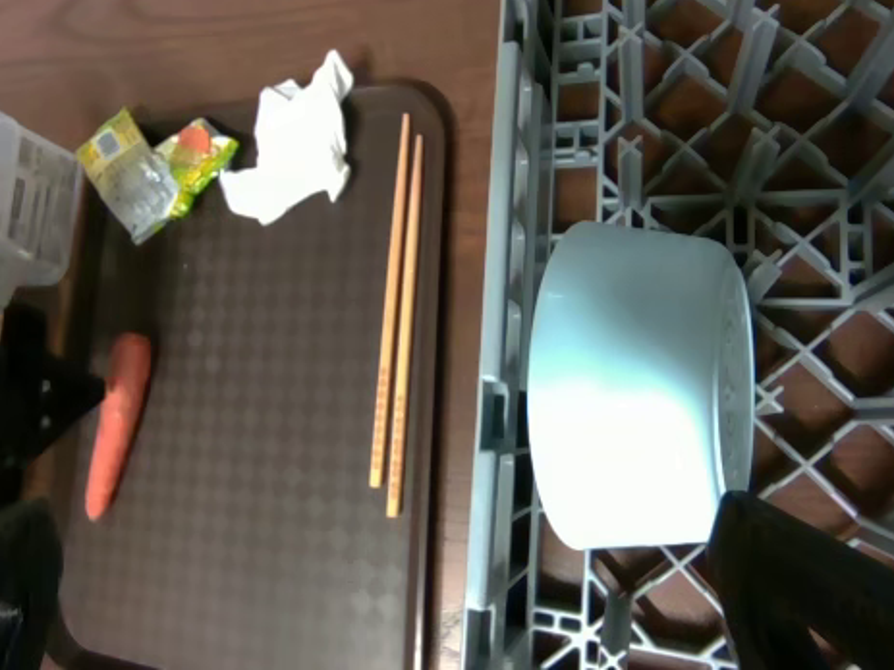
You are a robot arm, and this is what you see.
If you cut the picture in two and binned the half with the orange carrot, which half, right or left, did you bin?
Left.

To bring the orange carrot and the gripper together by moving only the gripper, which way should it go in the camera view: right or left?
Left.

